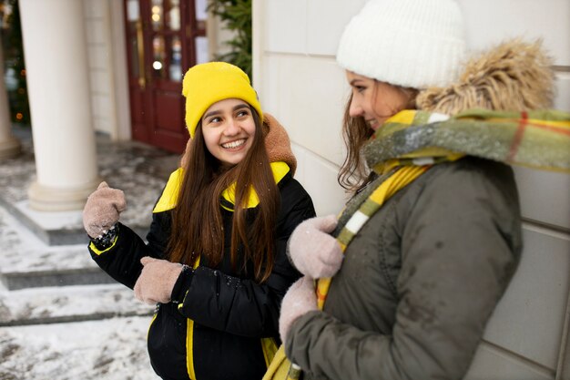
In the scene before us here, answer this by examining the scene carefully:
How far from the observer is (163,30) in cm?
712

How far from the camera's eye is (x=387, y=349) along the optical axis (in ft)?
3.17

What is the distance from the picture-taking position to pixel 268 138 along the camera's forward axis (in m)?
1.72

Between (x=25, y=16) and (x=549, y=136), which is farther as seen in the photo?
(x=25, y=16)

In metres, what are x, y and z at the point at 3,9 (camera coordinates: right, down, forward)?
(-5.74, -3.67, 9.95)

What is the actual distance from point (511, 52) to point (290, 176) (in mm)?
869

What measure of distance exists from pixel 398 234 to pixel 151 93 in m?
7.26

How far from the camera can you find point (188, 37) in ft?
21.9

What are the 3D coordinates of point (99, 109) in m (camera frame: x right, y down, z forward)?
(-3.32, -1.43, 8.74)

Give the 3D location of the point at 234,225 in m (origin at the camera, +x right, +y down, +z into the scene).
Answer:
(-0.16, 0.11, 1.57)

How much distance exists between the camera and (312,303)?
1184mm

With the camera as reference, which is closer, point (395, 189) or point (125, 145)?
point (395, 189)

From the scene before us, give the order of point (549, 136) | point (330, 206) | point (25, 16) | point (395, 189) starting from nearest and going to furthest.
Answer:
point (549, 136) < point (395, 189) < point (330, 206) < point (25, 16)

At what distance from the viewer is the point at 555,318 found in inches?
56.6

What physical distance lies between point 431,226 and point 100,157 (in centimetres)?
690

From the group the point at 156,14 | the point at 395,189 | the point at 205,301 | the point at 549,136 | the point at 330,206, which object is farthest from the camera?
the point at 156,14

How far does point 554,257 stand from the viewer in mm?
1412

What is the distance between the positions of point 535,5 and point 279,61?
6.95 feet

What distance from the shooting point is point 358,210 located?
1110 millimetres

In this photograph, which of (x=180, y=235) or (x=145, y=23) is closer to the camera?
(x=180, y=235)

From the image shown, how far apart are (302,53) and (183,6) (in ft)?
14.0

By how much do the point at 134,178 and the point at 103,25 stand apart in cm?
337

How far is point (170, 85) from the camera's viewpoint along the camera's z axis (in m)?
7.34
